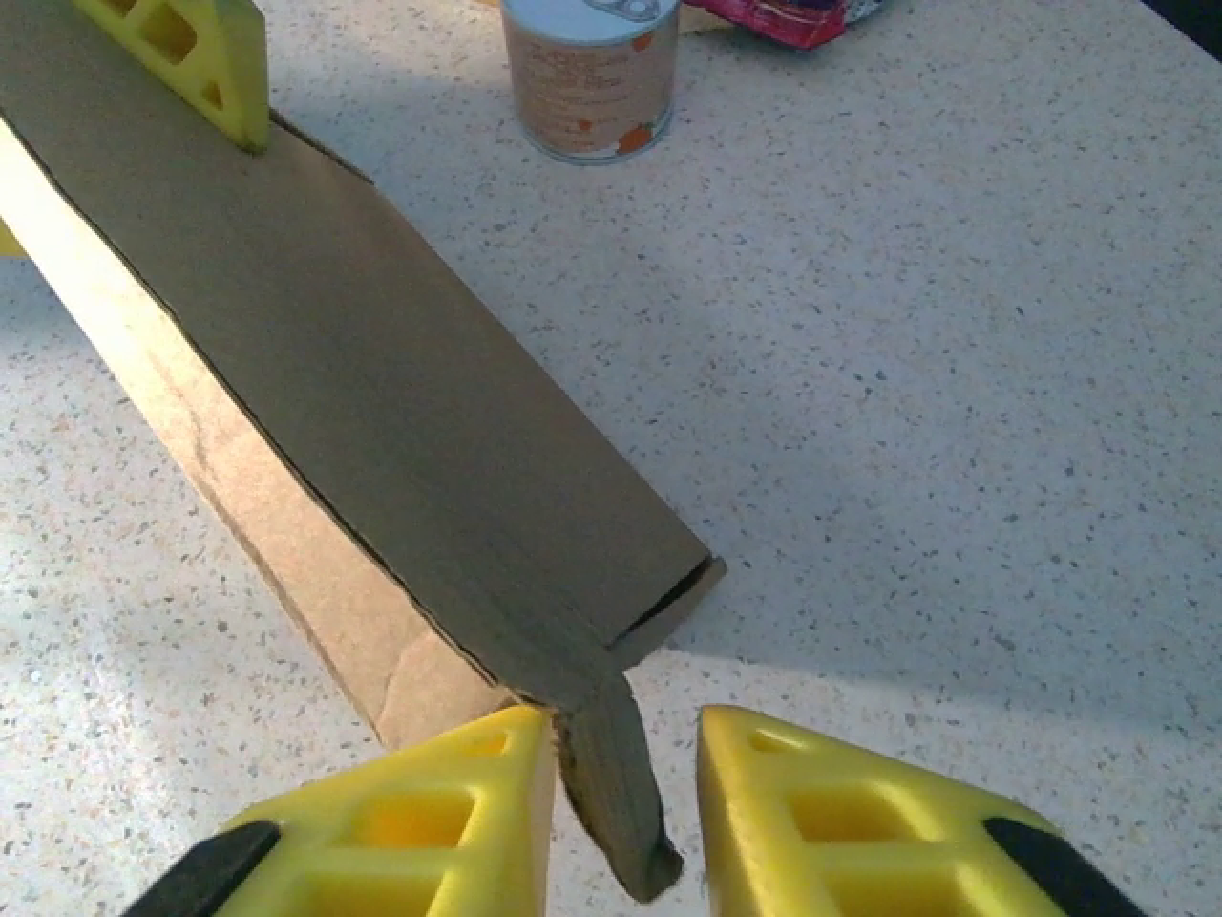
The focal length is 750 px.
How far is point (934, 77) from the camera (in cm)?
35.7
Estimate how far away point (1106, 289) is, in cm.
31.2
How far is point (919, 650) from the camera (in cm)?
25.7
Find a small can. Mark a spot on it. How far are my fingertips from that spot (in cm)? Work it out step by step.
Where the fingertips would meet: at (624, 744), depth ≈ 9.3 cm
Small can: at (592, 62), depth ≈ 28.7 cm
Ahead = object depth - fingertip depth = 28.7 - 9.3 = 19.4 cm
Right of the fingertips ≈ -0.9 cm
Down from the fingertips ≈ -19.1 cm
Straight-line distance = √(ahead² + right² + down²) = √(19.4² + (-0.9)² + (-19.1)²) = 27.2 cm
